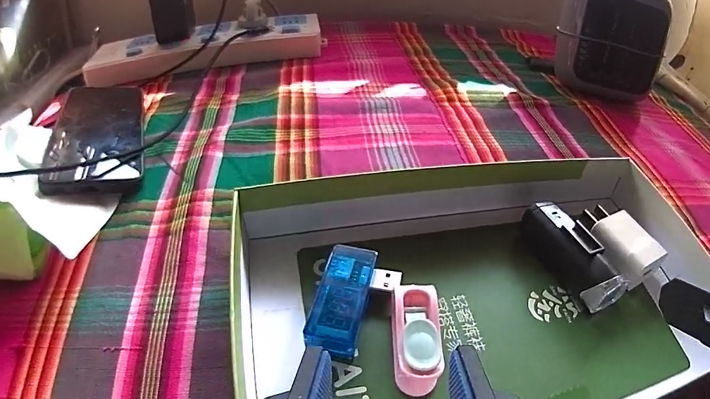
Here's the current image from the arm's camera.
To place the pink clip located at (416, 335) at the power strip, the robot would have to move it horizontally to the left in the image.
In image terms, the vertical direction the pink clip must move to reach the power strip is up.
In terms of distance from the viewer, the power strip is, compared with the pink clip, farther.
